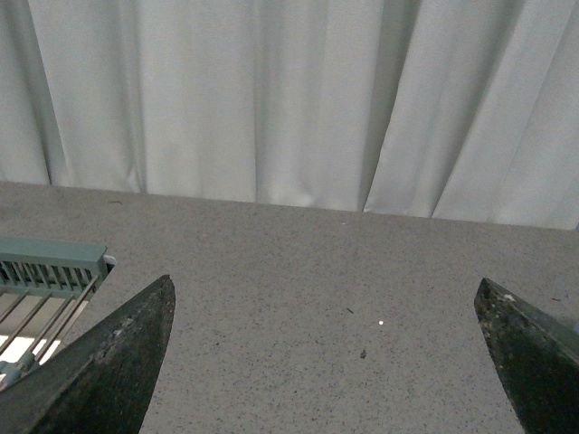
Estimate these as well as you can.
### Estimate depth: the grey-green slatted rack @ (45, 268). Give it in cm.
Relative to the camera, the grey-green slatted rack @ (45, 268) sits at a depth of 47.5cm.

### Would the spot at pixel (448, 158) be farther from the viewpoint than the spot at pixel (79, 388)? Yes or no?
yes

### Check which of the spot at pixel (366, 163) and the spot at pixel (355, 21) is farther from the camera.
Of the spot at pixel (366, 163) and the spot at pixel (355, 21), the one farther from the camera is the spot at pixel (366, 163).

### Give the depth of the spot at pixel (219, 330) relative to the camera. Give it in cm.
The distance between the lens and the spot at pixel (219, 330) is 42.2cm.

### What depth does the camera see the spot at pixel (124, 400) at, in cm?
From where the picture was taken, the spot at pixel (124, 400) is about 7.5cm away.

